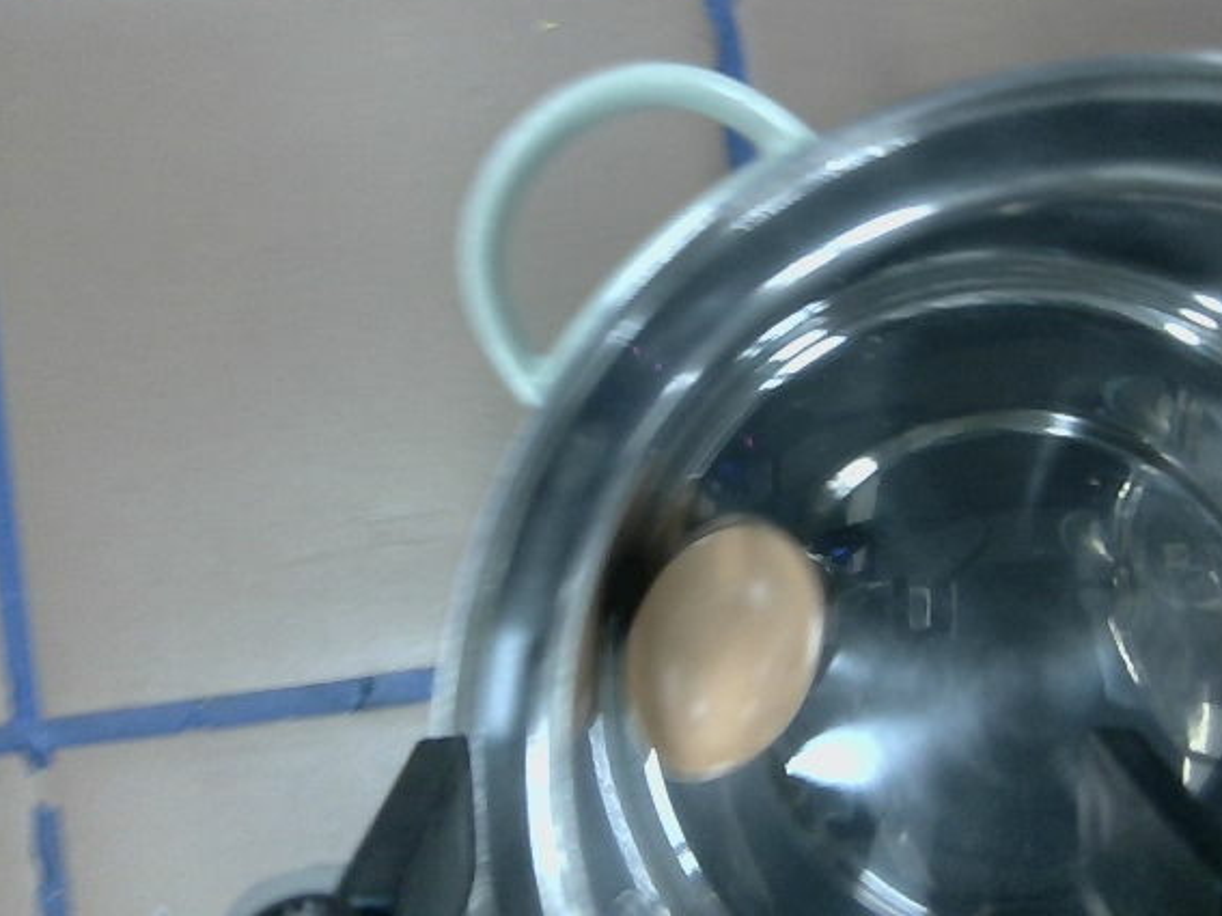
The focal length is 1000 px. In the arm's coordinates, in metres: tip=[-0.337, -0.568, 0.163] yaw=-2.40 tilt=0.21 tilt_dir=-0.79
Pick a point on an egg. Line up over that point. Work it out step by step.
Egg: pixel (725, 634)
Spot straight below the gripper: (749, 671)
Gap right in the picture ≈ -0.006 m
Gap up in the picture ≈ 0.008 m
Picture right, in the arm's axes = (cos(yaw), sin(yaw)) = (cos(-2.40), sin(-2.40)) = (-0.737, -0.675)
Picture up, in the arm's axes = (-sin(yaw), cos(yaw)) = (0.675, -0.737)
Move = gap right × picture right + gap up × picture up = -0.006 × (-0.737, -0.675) + 0.008 × (0.675, -0.737) = (0.010, -0.002) m
New position = tip + move = (-0.337, -0.568) + (0.010, -0.002) = (-0.327, -0.570) m
Distance to move = √(0.010² + (-0.002)²) = 0.010 m
Already lined up (within 0.02 m)? 0.010 < 0.02, so yes
